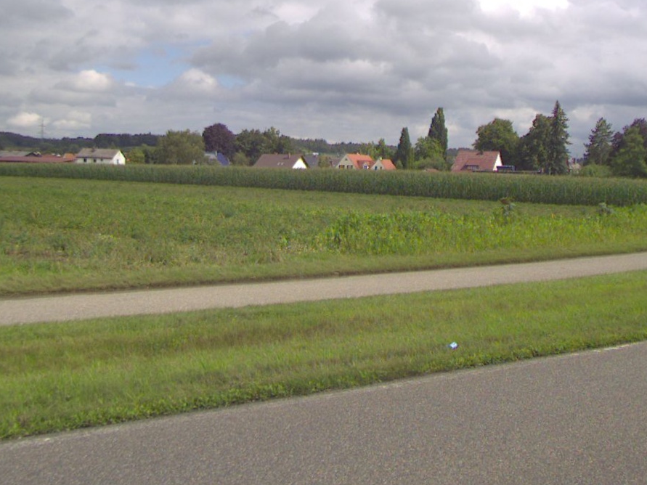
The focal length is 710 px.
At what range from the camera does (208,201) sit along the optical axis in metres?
38.1

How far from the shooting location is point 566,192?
202ft

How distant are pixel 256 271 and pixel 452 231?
23.0ft

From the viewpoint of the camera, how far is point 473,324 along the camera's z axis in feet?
26.3

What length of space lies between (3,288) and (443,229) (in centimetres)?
1109

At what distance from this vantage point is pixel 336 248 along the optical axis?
1564 centimetres

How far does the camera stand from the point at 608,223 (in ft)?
74.5

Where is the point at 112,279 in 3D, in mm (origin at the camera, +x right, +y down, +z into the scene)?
(-3330, 559, 11187)

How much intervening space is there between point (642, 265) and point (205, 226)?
14.5 meters

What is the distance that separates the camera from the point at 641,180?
60352 mm

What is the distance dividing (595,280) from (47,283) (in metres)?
8.77

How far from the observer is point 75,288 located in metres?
10.5

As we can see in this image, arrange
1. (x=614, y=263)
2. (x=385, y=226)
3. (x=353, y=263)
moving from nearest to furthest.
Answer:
1. (x=353, y=263)
2. (x=614, y=263)
3. (x=385, y=226)

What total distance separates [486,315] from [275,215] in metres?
20.6

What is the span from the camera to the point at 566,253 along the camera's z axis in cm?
1740

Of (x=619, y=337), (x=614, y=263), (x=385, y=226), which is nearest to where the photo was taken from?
(x=619, y=337)

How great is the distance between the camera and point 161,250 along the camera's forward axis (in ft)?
43.0

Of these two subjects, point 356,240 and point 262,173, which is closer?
point 356,240

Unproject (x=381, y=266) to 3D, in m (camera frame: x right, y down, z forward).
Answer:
(1.11, 0.44, 14.11)

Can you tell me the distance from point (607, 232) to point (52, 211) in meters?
19.0

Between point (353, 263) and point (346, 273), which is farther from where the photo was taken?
point (353, 263)

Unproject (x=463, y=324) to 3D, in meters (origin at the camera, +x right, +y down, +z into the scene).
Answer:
(1.54, 0.86, 8.10)

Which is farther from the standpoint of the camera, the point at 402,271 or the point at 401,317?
the point at 402,271
